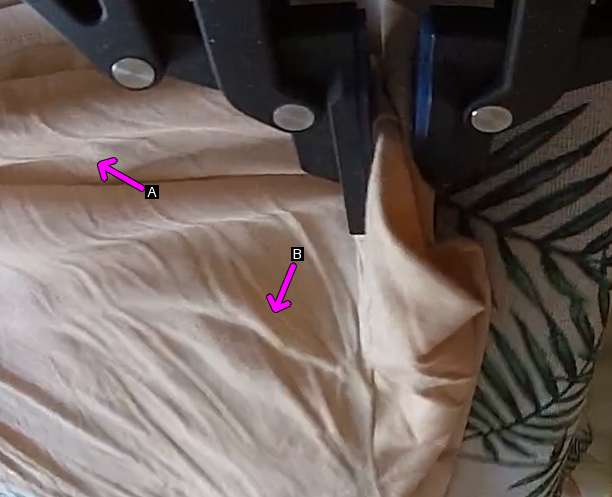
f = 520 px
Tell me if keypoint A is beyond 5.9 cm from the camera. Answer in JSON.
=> {"estimate": true}
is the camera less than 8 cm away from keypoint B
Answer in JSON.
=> {"estimate": false}
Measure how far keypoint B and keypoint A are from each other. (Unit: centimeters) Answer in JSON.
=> {"estimate_cm": 6.8}
